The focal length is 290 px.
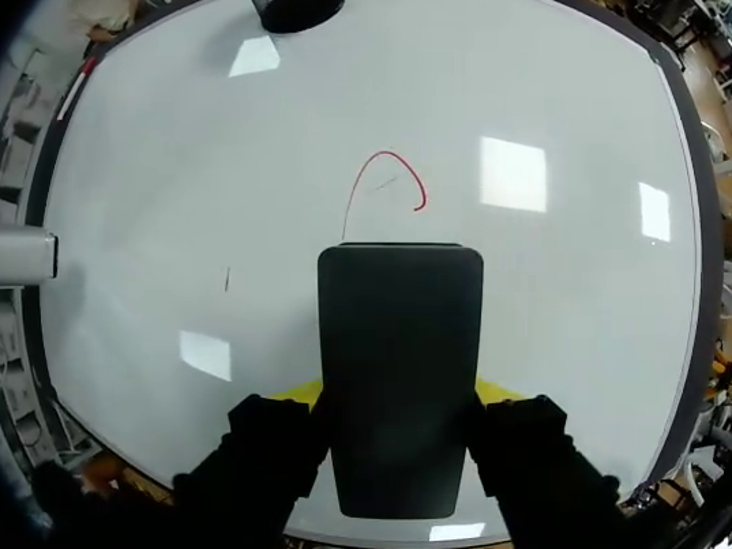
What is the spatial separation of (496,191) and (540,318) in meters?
0.09

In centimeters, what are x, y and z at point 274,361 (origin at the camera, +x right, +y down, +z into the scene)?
(-6.3, 5.9, 18.4)

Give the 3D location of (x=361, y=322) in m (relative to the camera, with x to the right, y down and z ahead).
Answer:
(-0.001, 0.014, 0.087)

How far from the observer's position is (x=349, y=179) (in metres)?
0.18

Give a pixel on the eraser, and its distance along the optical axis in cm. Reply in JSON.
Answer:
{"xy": [401, 375], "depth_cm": 8.6}

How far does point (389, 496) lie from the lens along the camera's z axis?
0.09 meters

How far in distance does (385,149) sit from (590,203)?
159 mm

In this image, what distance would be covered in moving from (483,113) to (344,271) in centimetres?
16.7

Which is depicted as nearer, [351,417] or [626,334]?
[351,417]

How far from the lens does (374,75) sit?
176mm

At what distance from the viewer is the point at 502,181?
16.9 centimetres

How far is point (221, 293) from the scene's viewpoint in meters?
0.19

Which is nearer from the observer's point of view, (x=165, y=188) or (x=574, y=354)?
(x=574, y=354)

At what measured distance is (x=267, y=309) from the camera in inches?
7.24

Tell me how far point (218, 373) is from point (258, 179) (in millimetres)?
146

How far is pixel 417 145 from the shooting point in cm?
17.4

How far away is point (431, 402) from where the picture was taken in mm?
85
